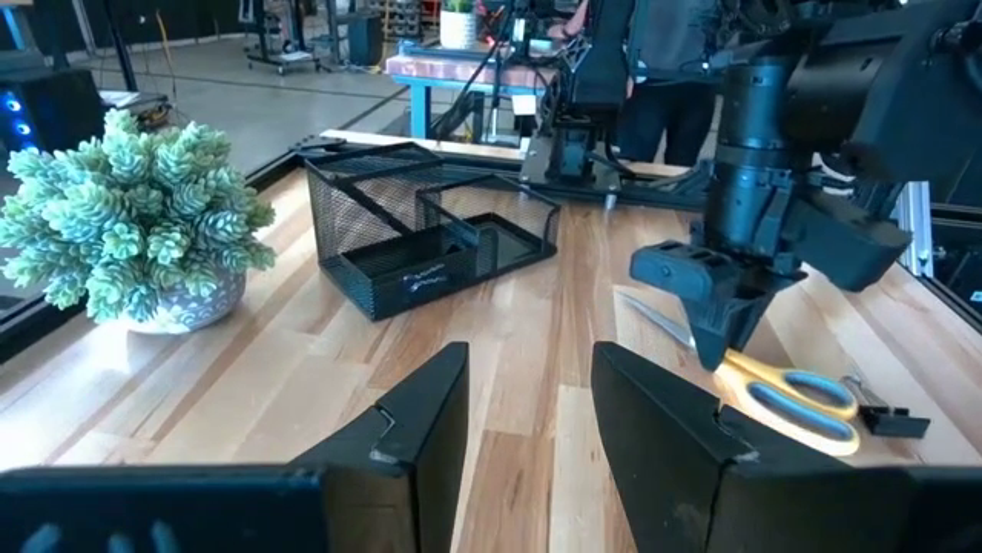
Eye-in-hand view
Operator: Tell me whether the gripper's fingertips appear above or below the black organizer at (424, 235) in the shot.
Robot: Below.
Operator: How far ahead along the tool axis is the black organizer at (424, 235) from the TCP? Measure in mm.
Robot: Approx. 346 mm.
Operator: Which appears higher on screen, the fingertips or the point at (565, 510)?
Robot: The fingertips.
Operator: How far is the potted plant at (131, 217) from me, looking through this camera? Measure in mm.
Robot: Approx. 287 mm.
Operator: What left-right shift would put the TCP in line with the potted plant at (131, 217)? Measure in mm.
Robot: Left 223 mm.
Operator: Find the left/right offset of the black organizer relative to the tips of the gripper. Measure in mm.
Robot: Left 76 mm.
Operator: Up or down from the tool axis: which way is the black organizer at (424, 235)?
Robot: Down.
